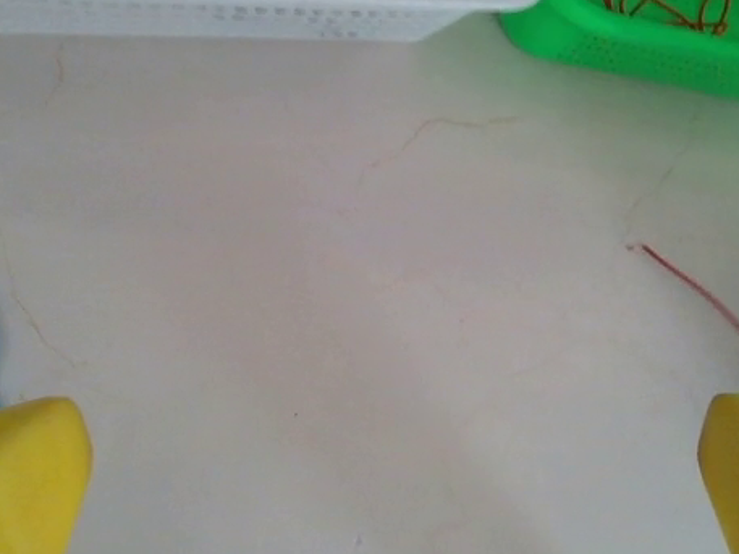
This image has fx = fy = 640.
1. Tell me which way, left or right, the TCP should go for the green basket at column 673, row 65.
right
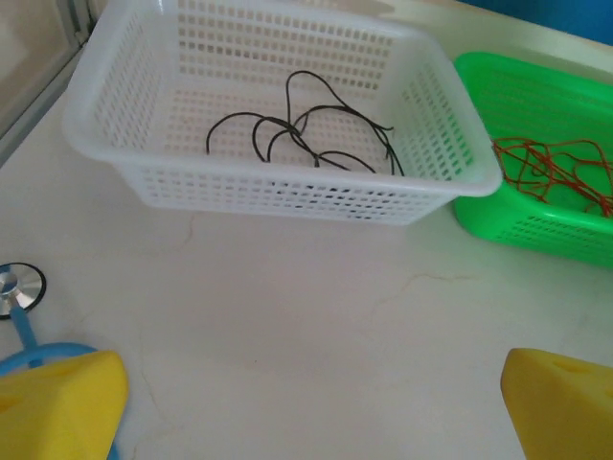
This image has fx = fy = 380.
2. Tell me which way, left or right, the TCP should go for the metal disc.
left
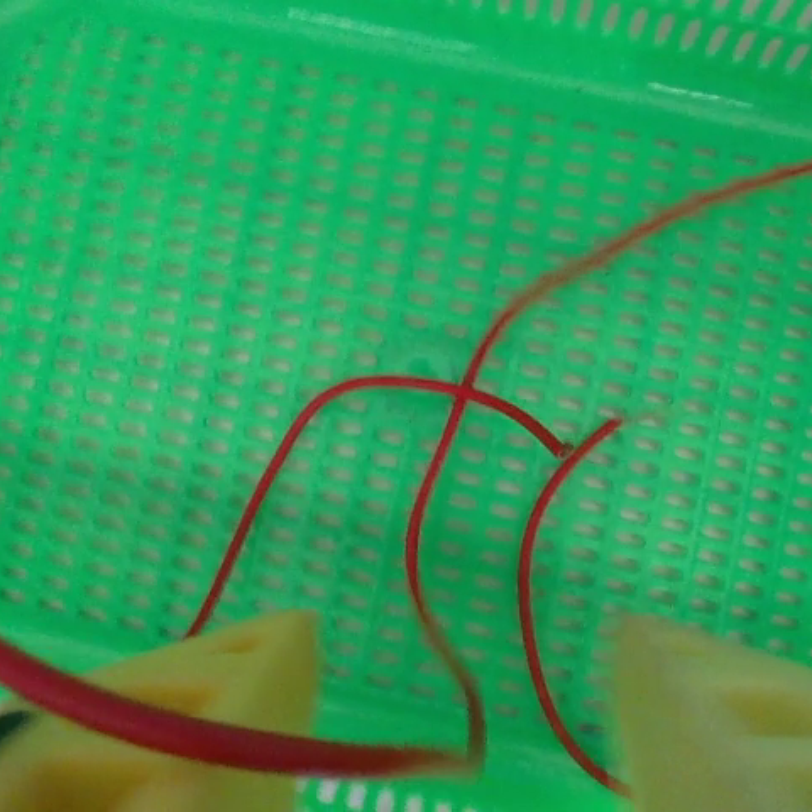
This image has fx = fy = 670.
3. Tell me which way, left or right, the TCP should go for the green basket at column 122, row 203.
left
